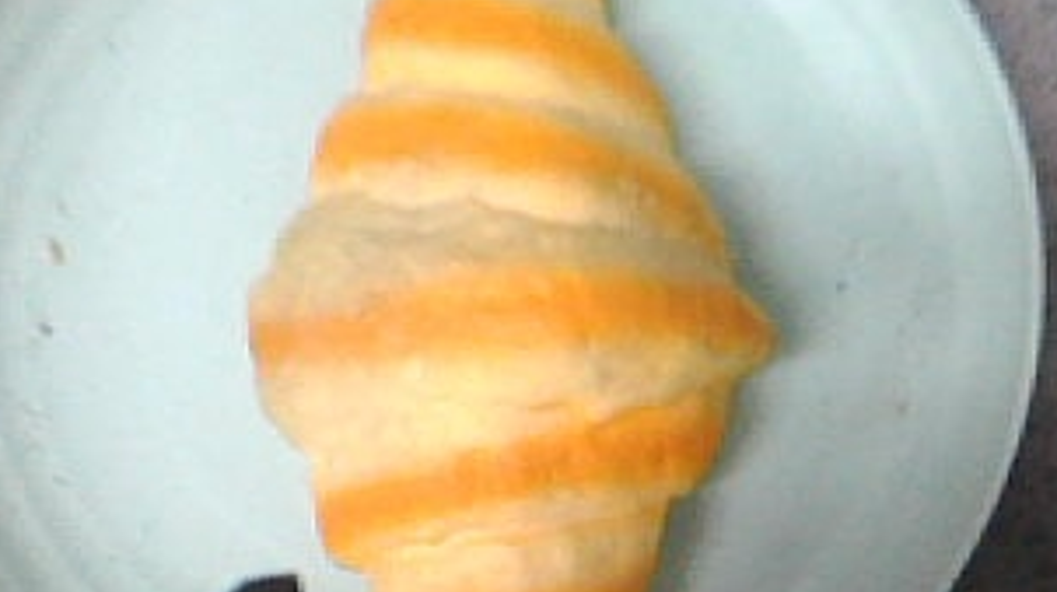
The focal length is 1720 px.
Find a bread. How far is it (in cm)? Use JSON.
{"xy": [505, 327], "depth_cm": 25.7}
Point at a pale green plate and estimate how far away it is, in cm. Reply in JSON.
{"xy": [85, 110], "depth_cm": 30.7}
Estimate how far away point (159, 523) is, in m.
0.292
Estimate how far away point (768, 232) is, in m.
0.314
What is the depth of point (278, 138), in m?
0.313
